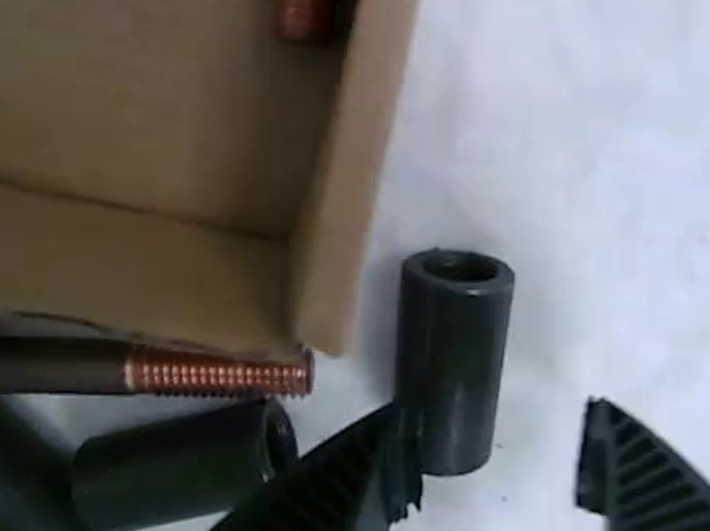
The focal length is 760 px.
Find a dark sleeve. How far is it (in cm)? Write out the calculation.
Pixel: (457, 358)
Edges: (440, 474), (460, 251)
Apparent span = √((460 - 440)² + (474 - 251)²) = 224 px
Real span ≈ 3.8 cm
Distance from the camera = focal length · real span / apparent span = 760 · 3.8 / 224 = 12.9 cm
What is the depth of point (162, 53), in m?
0.120
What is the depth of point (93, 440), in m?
0.134
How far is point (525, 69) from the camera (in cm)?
12.2
